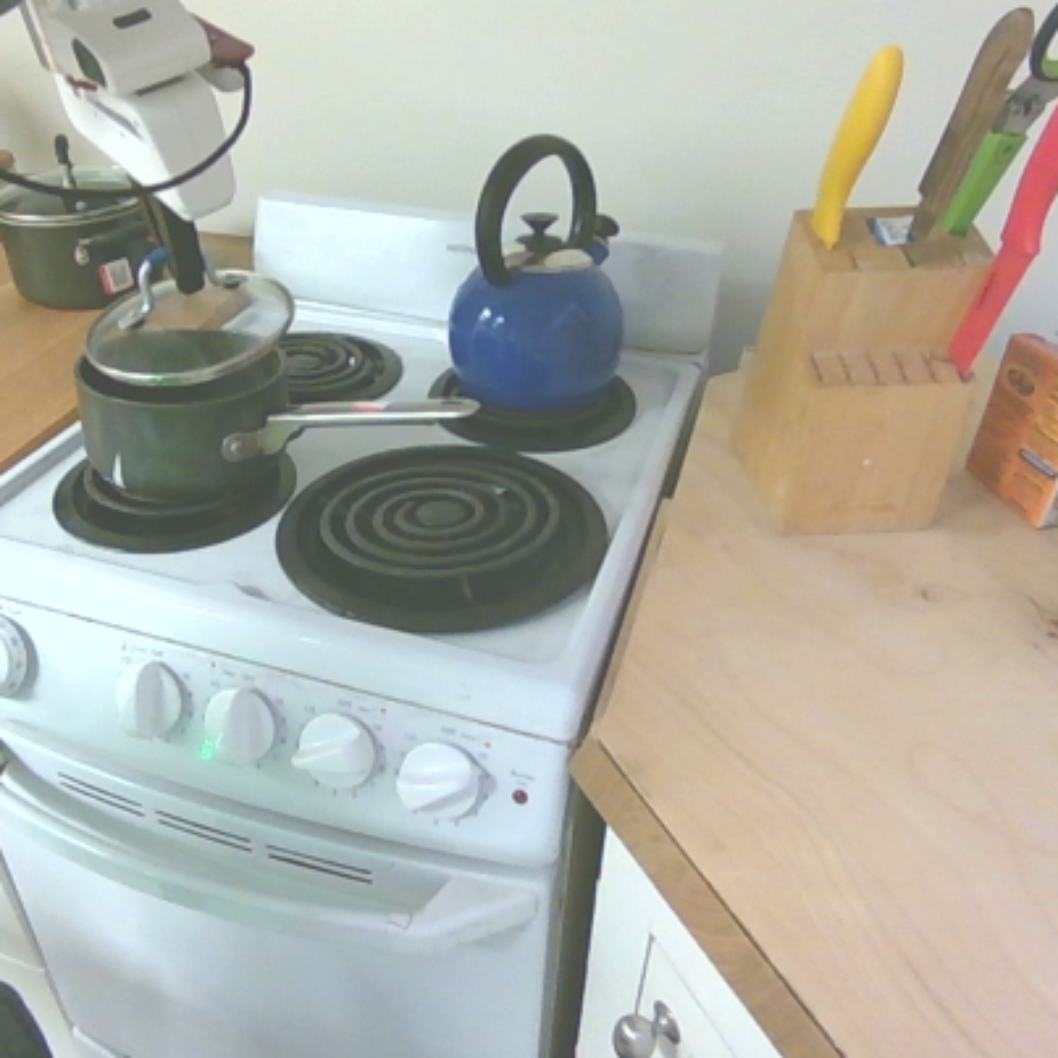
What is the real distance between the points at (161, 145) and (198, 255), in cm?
14.6
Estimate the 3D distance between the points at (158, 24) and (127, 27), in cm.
1.7
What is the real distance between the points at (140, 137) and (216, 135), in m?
0.055
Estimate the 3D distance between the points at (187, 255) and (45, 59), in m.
0.153
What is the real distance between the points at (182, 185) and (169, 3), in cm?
9.9
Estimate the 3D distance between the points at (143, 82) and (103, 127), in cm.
11.9
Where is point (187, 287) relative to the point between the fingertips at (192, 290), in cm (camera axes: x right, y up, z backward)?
-0.1, -0.1, 1.4
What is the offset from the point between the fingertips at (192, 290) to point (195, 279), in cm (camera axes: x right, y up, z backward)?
0.5, 0.4, 1.4
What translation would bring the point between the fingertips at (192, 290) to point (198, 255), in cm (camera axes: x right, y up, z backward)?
1.0, 1.8, 2.6
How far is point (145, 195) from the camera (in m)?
0.683
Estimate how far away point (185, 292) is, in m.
0.730
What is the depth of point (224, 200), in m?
0.609
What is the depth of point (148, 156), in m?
0.610
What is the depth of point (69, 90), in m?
0.689
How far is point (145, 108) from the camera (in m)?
0.564
